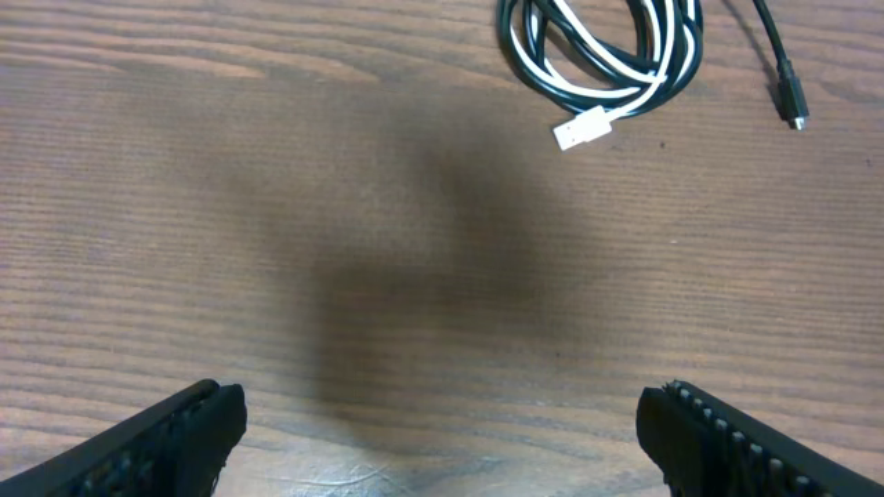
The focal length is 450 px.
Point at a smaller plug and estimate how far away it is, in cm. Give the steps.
Position in the image: (793, 104)
Edges: (782, 61), (799, 130)
Size in the image = √((799 - 782)² + (130 - 61)²) = 71 px
True size ≈ 3.7 cm
Distance = focal length · true size / size in the image = 450 · 3.7 / 71 = 23.5 cm
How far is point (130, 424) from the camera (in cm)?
7.2
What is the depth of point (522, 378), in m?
0.20
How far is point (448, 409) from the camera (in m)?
0.19
